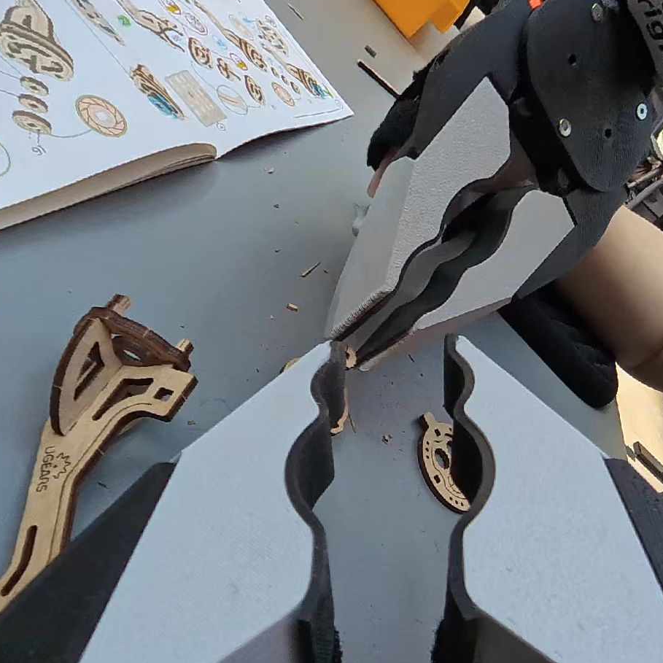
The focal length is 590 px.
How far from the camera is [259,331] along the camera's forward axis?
22.0 centimetres

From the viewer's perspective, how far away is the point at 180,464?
96 millimetres

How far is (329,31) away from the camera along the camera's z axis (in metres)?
0.430

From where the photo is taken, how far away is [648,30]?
0.216 m

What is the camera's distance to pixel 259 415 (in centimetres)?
10.6

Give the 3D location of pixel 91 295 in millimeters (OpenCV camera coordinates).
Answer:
(-68, -8, 182)

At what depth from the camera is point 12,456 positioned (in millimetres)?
142

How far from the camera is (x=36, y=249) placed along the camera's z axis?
179 millimetres

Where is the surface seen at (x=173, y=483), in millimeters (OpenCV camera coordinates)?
(-24, 24, 92)

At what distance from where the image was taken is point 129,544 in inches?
3.18

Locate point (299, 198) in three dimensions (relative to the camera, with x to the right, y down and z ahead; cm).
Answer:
(-1.2, -5.9, 28.8)

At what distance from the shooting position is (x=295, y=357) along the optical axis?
0.224m
